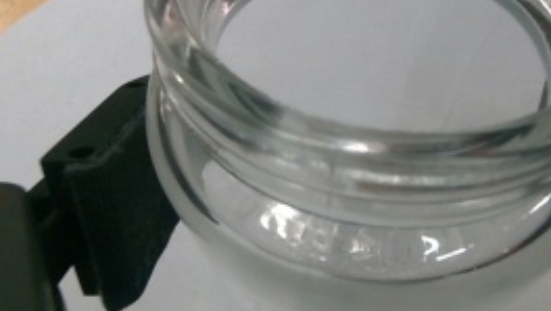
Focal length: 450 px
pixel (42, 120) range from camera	0.284 metres.
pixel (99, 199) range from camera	0.077 metres.
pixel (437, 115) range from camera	0.235 metres.
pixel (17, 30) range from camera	0.333 metres.
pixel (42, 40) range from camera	0.325 metres.
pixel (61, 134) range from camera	0.276 metres.
